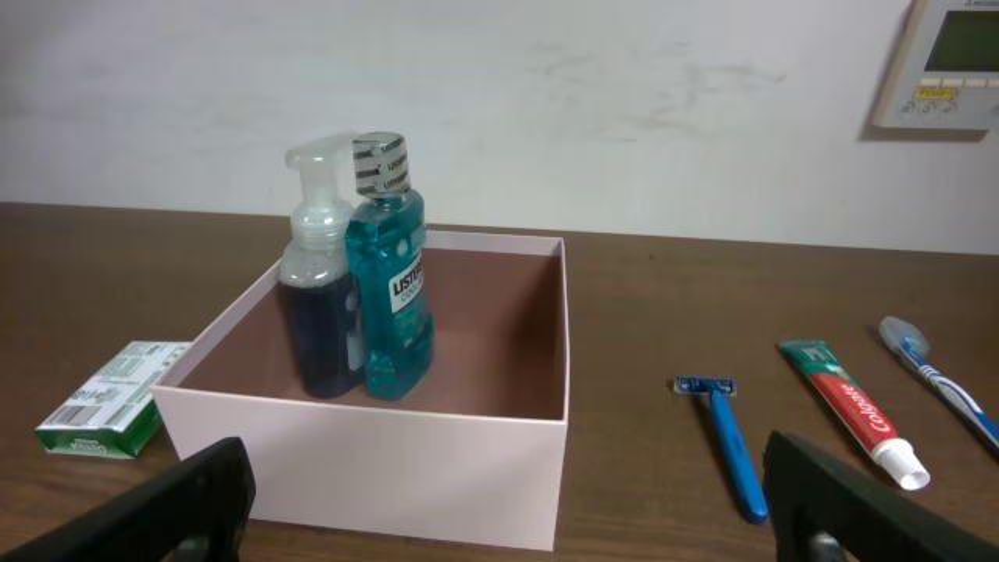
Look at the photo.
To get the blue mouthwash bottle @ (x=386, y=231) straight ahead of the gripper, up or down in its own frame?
down
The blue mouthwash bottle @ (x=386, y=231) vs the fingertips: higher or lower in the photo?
higher
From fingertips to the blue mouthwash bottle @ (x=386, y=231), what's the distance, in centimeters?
22.4 centimeters
